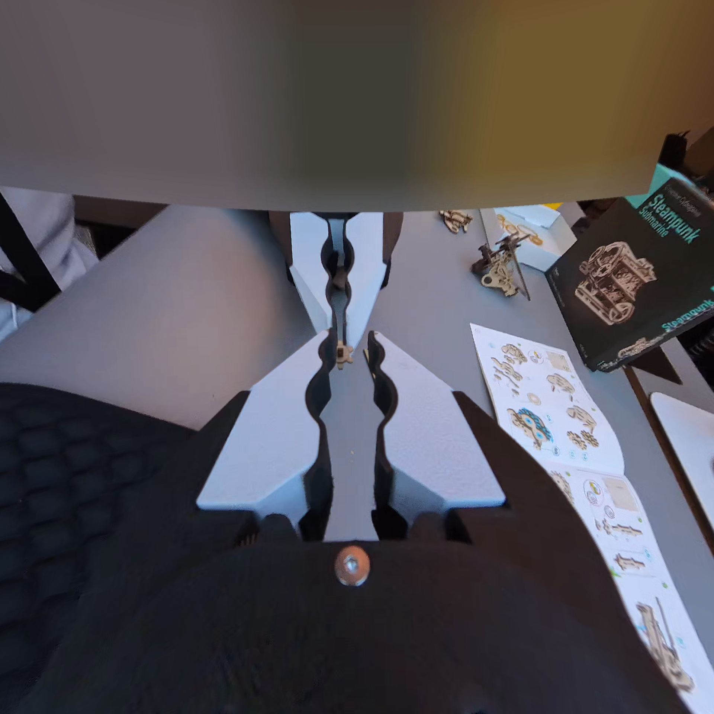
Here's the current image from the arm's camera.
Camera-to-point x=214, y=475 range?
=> about 6.9 cm
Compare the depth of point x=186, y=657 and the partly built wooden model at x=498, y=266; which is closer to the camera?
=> point x=186, y=657
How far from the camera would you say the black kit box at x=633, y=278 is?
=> about 34.3 cm
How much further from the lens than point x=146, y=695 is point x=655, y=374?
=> about 38.1 cm
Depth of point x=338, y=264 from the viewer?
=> about 25.3 cm
